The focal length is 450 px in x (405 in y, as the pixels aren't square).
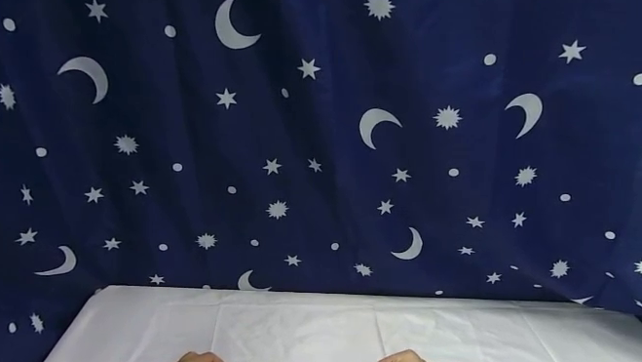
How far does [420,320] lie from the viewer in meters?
0.756

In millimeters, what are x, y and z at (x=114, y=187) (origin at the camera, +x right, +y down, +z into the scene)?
(-317, 12, 703)

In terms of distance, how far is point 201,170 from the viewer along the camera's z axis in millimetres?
694

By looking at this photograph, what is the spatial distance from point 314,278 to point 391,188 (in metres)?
0.244

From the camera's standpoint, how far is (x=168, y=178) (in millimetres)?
700

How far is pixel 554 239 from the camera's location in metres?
0.710

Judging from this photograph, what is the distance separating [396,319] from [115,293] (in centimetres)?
49.7

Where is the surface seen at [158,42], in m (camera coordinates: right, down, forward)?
(-0.207, -0.193, 0.606)

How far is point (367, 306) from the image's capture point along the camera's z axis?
0.790 m

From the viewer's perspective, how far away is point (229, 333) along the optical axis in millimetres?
701

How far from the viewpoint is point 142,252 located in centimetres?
76.3

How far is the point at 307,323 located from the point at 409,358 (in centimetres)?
25.1

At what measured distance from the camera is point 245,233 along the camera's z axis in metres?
0.750

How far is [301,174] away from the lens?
0.695 metres

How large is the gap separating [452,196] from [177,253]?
47.1 centimetres

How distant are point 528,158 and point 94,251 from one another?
706mm

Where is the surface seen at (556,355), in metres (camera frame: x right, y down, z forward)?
(0.384, 0.314, 0.686)

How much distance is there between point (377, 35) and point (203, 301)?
0.548 m
